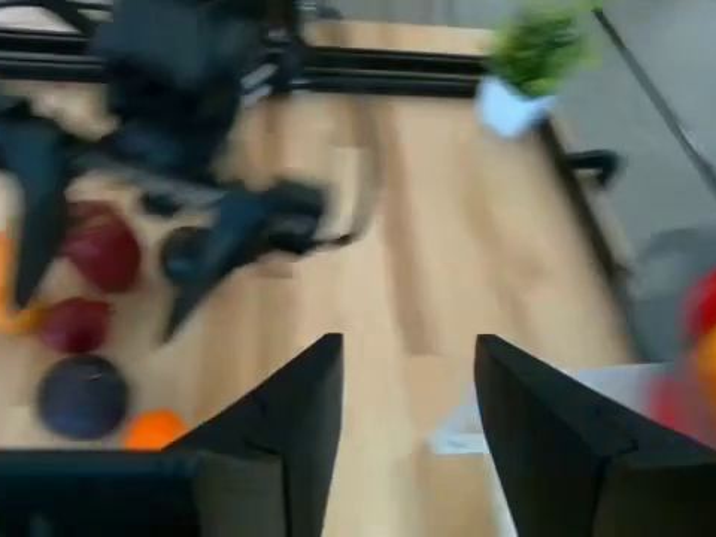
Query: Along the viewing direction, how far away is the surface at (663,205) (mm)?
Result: It's 1720 mm away.
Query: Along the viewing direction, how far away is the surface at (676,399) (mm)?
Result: It's 218 mm away.
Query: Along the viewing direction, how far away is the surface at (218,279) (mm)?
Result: It's 237 mm away.
